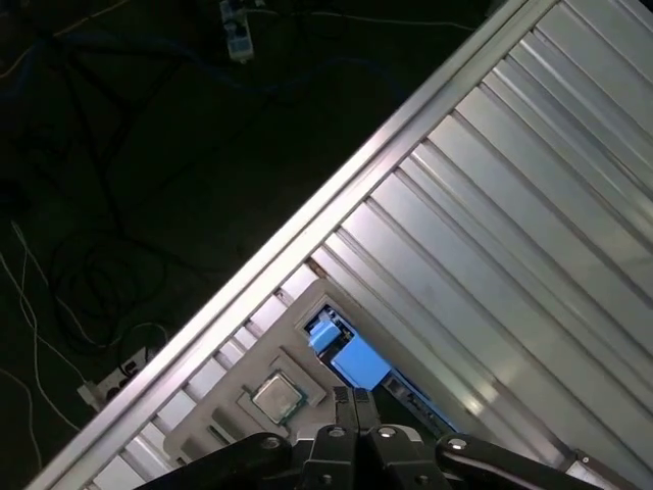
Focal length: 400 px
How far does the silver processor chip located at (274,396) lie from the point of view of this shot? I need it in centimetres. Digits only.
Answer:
34.4
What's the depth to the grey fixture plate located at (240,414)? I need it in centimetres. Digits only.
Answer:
34.8
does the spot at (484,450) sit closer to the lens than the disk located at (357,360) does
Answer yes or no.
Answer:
Yes
